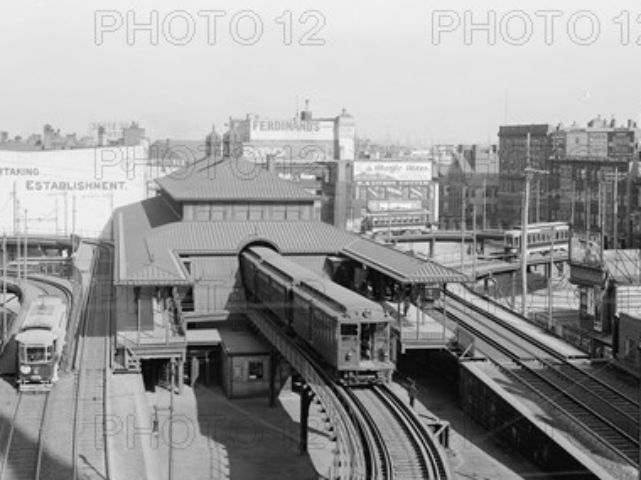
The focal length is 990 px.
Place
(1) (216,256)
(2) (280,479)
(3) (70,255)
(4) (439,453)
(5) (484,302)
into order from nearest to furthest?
(4) (439,453) → (2) (280,479) → (1) (216,256) → (5) (484,302) → (3) (70,255)

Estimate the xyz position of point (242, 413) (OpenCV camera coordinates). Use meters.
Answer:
(-2.67, 5.91, 33.51)

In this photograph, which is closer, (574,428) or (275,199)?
(574,428)

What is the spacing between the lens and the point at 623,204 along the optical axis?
77.3 m

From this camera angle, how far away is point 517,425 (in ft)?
97.6

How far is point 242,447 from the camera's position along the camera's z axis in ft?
97.4

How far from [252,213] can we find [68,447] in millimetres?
19401

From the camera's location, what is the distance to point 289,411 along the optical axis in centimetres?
3436

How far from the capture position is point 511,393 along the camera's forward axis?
106 ft

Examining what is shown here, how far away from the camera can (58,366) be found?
34.8 m

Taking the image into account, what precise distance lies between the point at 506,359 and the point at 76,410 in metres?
15.6

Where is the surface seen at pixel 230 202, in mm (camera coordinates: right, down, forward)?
(-3998, -1641, 43695)

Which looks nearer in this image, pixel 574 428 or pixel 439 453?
pixel 439 453

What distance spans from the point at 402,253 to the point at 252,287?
20.6ft

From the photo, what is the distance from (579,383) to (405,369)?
353 inches

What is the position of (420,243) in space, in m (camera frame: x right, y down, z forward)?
(7.66, 0.27, 76.49)

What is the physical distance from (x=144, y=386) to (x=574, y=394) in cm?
1447

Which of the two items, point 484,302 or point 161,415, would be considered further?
point 484,302

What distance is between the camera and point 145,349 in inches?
1356

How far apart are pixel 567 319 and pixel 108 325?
22.6m

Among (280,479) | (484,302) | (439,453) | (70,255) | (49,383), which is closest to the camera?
(439,453)

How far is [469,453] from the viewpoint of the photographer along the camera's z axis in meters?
29.8

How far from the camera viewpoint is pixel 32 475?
79.7ft
